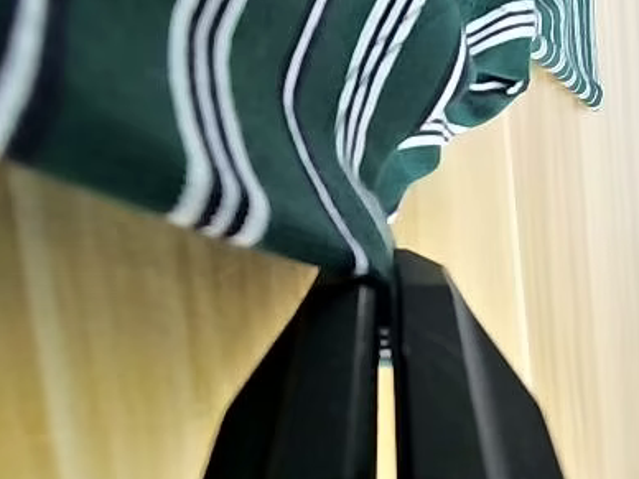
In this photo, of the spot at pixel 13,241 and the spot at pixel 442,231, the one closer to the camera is the spot at pixel 13,241.
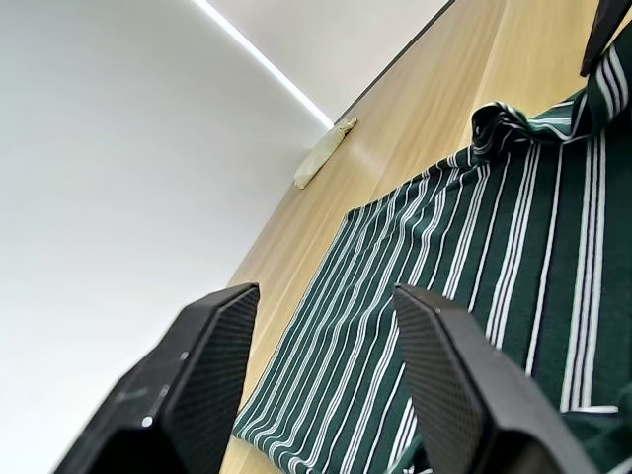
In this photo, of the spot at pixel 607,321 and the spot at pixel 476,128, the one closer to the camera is the spot at pixel 607,321.
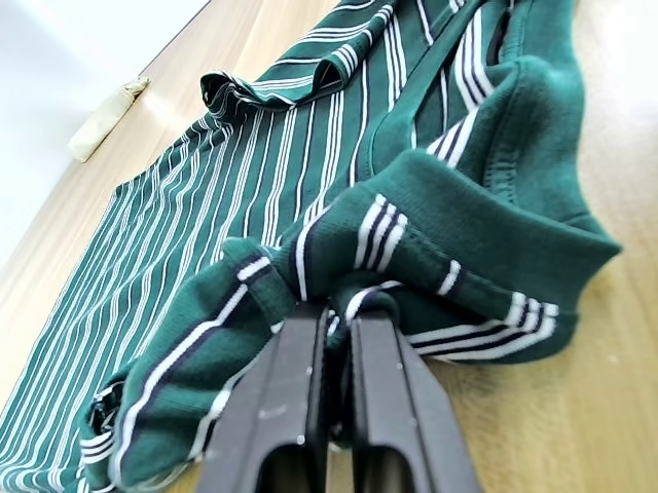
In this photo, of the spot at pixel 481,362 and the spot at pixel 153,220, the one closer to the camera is the spot at pixel 481,362.
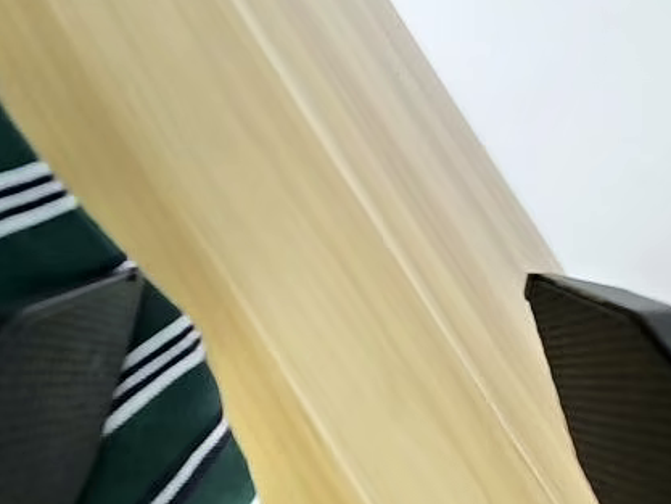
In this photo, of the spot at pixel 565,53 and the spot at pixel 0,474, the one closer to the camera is the spot at pixel 0,474.
